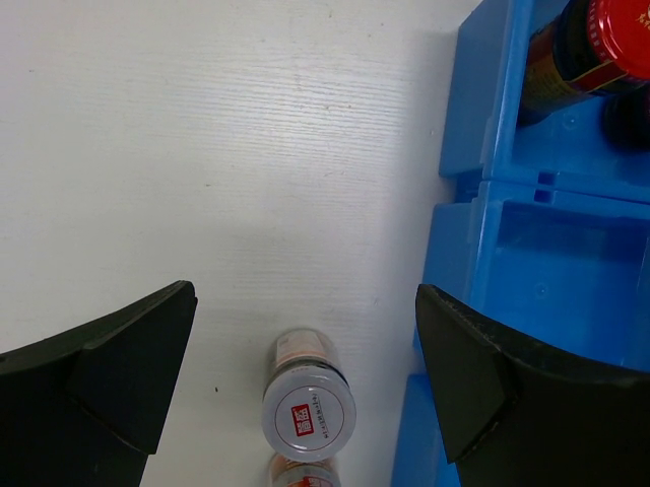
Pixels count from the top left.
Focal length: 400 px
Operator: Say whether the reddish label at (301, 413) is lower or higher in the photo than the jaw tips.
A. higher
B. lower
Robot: B
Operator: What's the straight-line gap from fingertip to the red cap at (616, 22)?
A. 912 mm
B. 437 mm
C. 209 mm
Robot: C
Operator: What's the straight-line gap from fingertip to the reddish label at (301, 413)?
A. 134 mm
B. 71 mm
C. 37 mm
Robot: A
